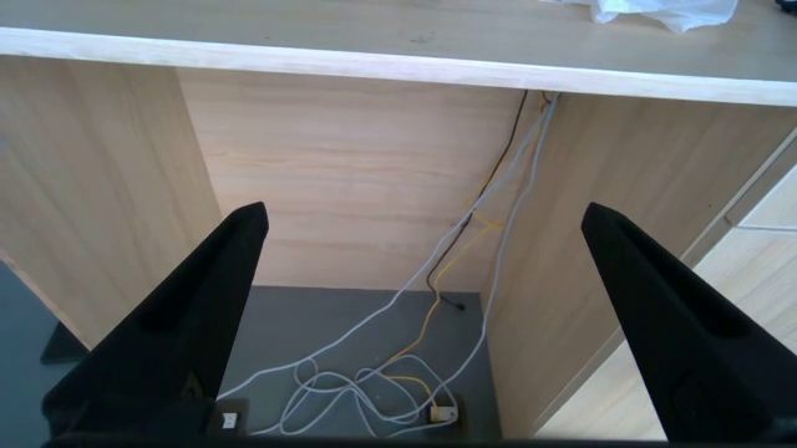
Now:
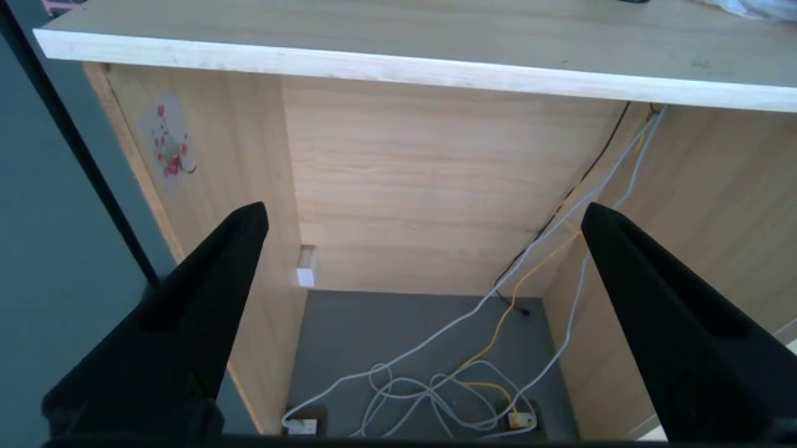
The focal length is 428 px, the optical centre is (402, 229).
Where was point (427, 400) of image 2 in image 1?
[350, 394]
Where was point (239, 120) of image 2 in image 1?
[90, 106]
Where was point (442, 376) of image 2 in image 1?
[368, 370]
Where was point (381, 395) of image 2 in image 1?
[304, 389]
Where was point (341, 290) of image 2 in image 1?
[279, 284]
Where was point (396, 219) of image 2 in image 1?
[318, 212]
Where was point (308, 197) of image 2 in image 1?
[226, 189]
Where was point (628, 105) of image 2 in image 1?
[525, 94]
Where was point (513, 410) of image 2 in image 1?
[433, 403]
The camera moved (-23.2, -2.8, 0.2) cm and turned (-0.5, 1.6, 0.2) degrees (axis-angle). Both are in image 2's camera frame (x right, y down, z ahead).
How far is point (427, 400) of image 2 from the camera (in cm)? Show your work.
Match in image 1: (350, 394)
Lens distortion: small
Without the rotation = (350, 394) rotated by (0.5, -1.6, -0.2) degrees = (339, 391)
Shift in x = 339 - 427 = -88 px
Pixels from centre = 339 - 402 = -63 px
Depth = (focal length * move right - pixels from centre * move ahead) / shift = (428 * (-23.2) - (-63) * 0.2) / (-88) = (-9929.6 - (-12.6)) / (-88) = -9917 / (-88) = 112.7 cm
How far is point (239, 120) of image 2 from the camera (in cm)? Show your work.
Match in image 1: (90, 106)
Lens distortion: small
Without the rotation = (90, 106) rotated by (0.5, -1.6, -0.2) degrees = (70, 100)
Shift in x = 70 - 239 = -169 px
Pixels from centre = 70 - 402 = -332 px
Depth = (focal length * move right - pixels from centre * move ahead) / shift = (428 * (-23.2) - (-332) * 0.2) / (-169) = (-9929.6 - (-66.4)) / (-169) = -9863.2 / (-169) = 58.4 cm
